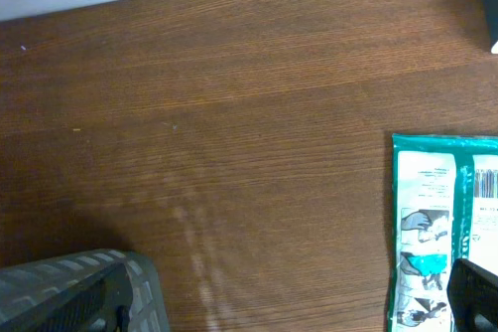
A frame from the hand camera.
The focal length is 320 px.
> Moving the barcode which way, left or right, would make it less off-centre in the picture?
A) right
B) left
B)
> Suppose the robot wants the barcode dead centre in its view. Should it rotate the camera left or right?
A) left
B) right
B)
